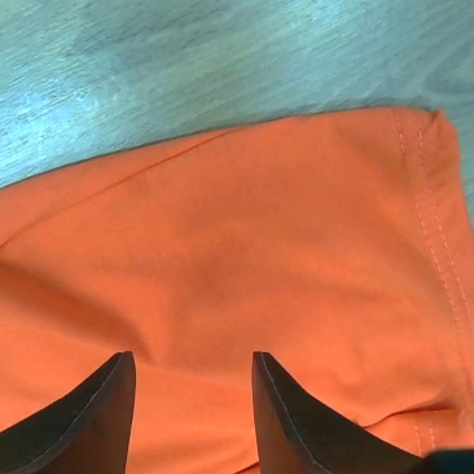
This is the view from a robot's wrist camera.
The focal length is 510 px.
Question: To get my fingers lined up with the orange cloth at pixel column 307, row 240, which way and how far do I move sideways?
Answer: Right 4.3 cm.

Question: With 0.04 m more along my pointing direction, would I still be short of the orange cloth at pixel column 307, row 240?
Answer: Yes.

